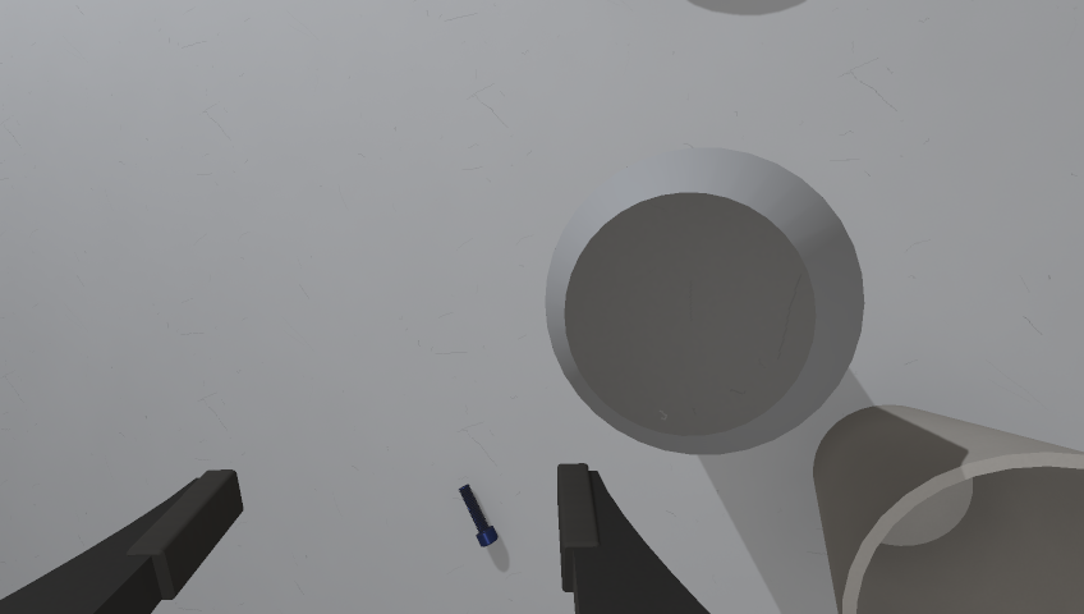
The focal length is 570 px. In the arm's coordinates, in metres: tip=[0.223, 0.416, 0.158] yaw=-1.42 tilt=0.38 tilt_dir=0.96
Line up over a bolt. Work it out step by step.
Bolt: pixel (478, 518)
Spot straight below the gripper: (574, 372)
Offset right in the image ≈ -0.047 m
Offset up in the image ≈ -0.070 m
Image right, in the arm's axes = (cos(yaw), sin(yaw)) = (cos(-1.42), sin(-1.42)) = (0.150, -0.989)
Image up, in the arm's axes = (-sin(yaw), cos(yaw)) = (0.989, 0.150)
Move = offset right · image right + offset up · image up = -0.047 · (0.150, -0.989) + (-0.070) · (0.989, 0.150) = (-0.076, 0.036) m
Target = tip + move = (0.223, 0.416) + (-0.076, 0.036) = (0.147, 0.452) m
Distance to move = √((-0.076)² + 0.036²) = 0.084 m
Lined up before the move (within 0.02 m)? 0.084 ≥ 0.02, so no
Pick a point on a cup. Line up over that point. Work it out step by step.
Cup: pixel (956, 531)
Spot straight below the gripper: (574, 372)
Offset right in the image ≈ 0.148 m
Offset up in the image ≈ -0.056 m
Image right, in the arm's axes = (cos(yaw), sin(yaw)) = (cos(-1.42), sin(-1.42)) = (0.150, -0.989)
Image up, in the arm's axes = (-sin(yaw), cos(yaw)) = (0.989, 0.150)
Move = offset right · image right + offset up · image up = 0.148 · (0.150, -0.989) + (-0.056) · (0.989, 0.150) = (-0.033, -0.155) m
Target = tip + move = (0.223, 0.416) + (-0.033, -0.155) = (0.190, 0.261) m
Distance to move = √((-0.033)² + (-0.155)²) = 0.158 m
Lined up before the move (within 0.02 m)? 0.158 ≥ 0.02, so no
